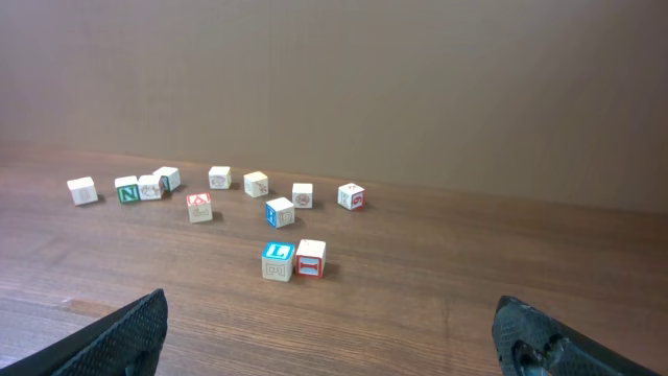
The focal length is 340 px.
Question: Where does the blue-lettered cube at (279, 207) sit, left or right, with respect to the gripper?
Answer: Left.

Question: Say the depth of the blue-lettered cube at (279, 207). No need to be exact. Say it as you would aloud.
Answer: Forty-seven centimetres.

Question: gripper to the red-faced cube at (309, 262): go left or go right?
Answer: Left.

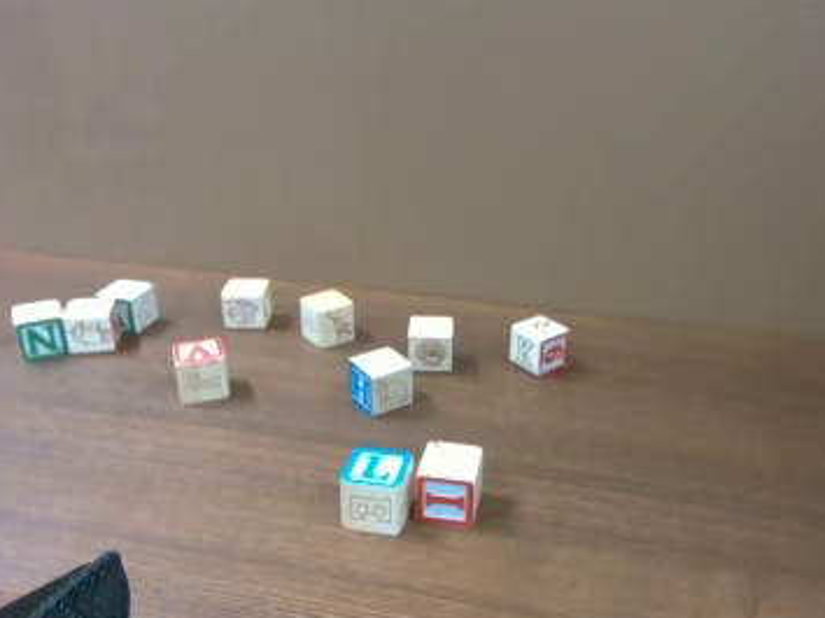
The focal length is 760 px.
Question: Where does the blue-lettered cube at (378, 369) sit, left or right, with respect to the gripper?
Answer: Left.

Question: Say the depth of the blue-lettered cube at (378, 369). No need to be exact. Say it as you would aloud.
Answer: Forty-seven centimetres.

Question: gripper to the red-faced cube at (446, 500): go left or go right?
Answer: Left.

